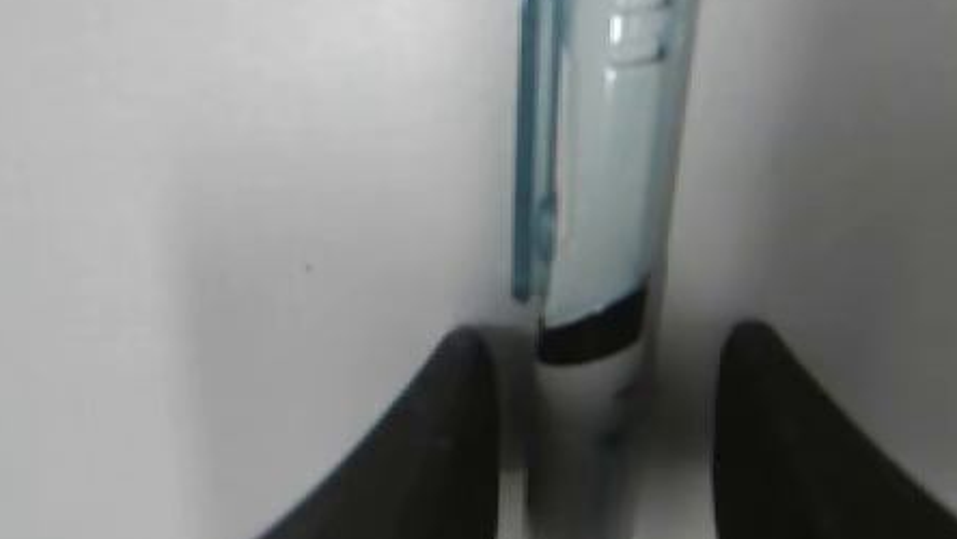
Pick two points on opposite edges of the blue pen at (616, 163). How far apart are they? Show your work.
True span ≈ 1.5 cm
Opposite edges: (518, 152), (672, 170)
Span in pixels = √((672 − 518)² + (170 − 152)²) = 155 px
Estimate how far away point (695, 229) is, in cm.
10.7
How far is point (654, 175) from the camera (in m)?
0.099
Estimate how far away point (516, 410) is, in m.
0.117
